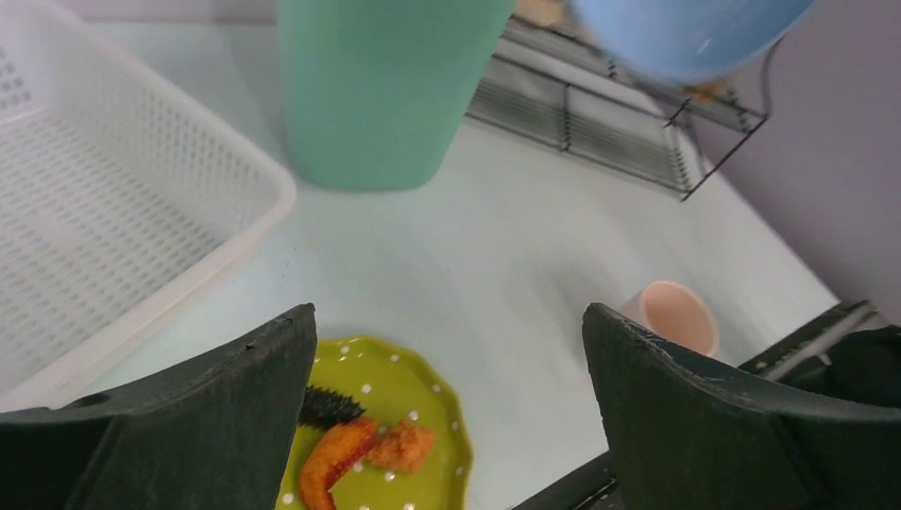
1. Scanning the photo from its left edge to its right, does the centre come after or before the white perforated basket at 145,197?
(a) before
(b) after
b
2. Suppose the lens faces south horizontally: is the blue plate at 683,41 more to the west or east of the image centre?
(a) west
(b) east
a
